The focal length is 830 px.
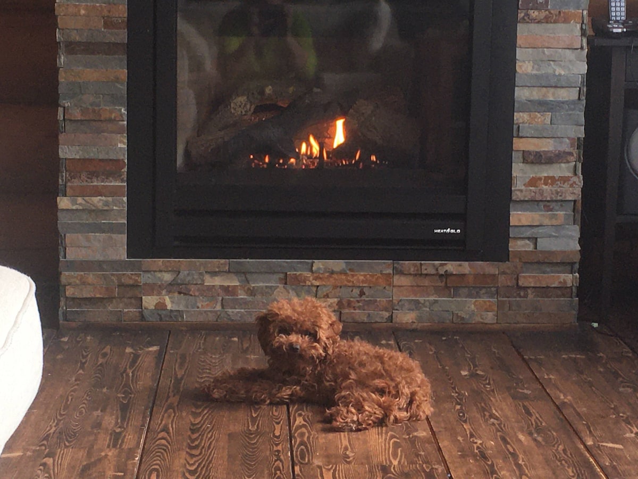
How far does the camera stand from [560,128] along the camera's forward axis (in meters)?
2.43

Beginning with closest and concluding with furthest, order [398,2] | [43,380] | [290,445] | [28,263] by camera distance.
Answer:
[290,445]
[43,380]
[398,2]
[28,263]

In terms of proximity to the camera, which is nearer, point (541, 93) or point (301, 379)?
point (301, 379)

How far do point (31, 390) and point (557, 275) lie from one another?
66.6 inches

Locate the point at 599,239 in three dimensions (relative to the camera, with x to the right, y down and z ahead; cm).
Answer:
(101, 0, 301)

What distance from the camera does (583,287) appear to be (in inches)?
118

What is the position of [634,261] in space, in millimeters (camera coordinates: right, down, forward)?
(1137, 79, 3004)

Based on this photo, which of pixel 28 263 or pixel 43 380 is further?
pixel 28 263

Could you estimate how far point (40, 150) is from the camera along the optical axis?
9.14ft

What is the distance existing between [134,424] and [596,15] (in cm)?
210

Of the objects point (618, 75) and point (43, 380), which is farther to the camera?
point (618, 75)

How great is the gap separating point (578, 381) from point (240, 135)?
1.15 metres

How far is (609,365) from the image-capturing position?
217 cm

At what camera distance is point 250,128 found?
8.02 feet

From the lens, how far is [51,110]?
277cm

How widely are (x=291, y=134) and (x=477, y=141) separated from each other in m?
0.54

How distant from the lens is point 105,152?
240 centimetres

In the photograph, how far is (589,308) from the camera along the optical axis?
9.27ft

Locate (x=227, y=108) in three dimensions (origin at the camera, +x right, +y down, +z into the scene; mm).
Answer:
(-268, -382, 2439)

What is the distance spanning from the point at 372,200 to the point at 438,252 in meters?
0.26

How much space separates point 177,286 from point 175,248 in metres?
0.11

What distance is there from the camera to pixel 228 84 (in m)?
2.43

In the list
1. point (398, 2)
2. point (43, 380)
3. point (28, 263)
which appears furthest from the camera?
point (28, 263)
